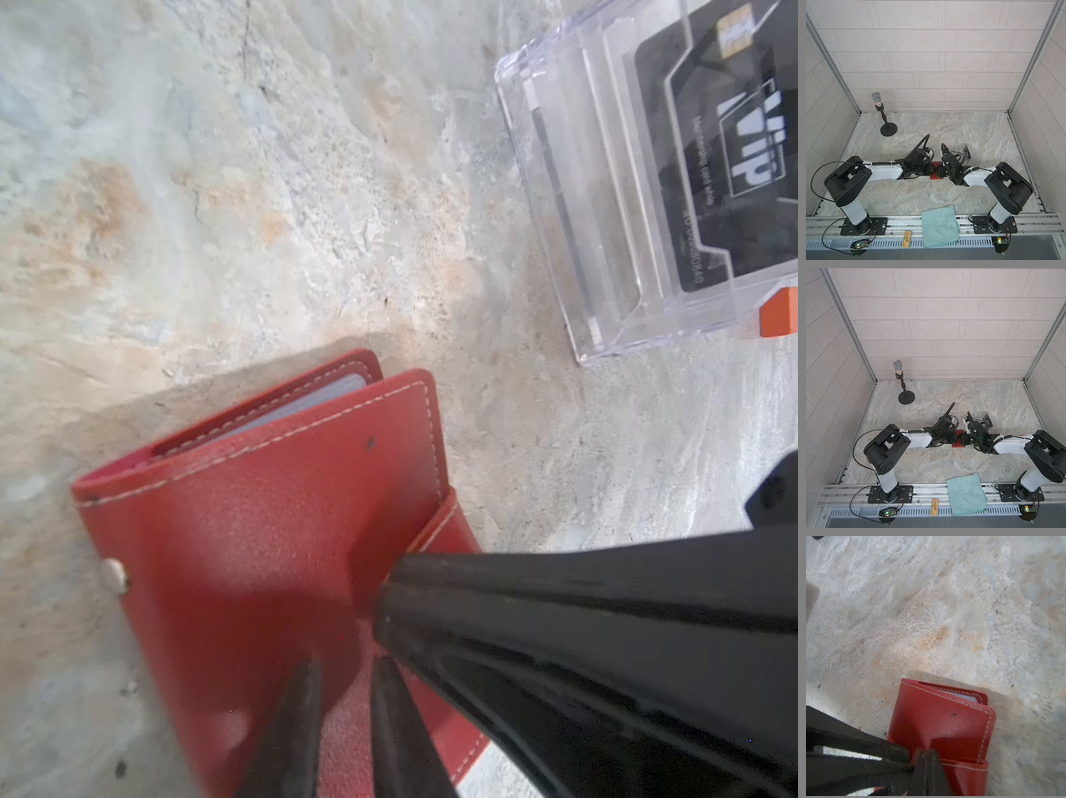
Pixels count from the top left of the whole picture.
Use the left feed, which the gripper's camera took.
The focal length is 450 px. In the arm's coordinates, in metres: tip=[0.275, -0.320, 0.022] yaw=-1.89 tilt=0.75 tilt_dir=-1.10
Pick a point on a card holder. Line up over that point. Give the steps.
Card holder: pixel (268, 553)
Going straight down, the gripper lands at: (302, 650)
Error right in the picture ≈ -0.014 m
Error up in the picture ≈ 0.026 m
Picture right, in the arm's axes = (cos(yaw), sin(yaw)) = (cos(-1.89), sin(-1.89)) = (-0.314, -0.949)
Picture up, in the arm's axes = (-sin(yaw), cos(yaw)) = (0.949, -0.314)
Move = error right * picture right + error up * picture up = -0.014 * (-0.314, -0.949) + 0.026 * (0.949, -0.314) = (0.029, 0.005) m
New position = tip + move = (0.275, -0.320) + (0.029, 0.005) = (0.304, -0.315) m
Length of the move = sqrt(0.029^2 + 0.005^2) = 0.029 m
Lined up to begin with (within 0.02 m)? 0.029 >= 0.02, so no
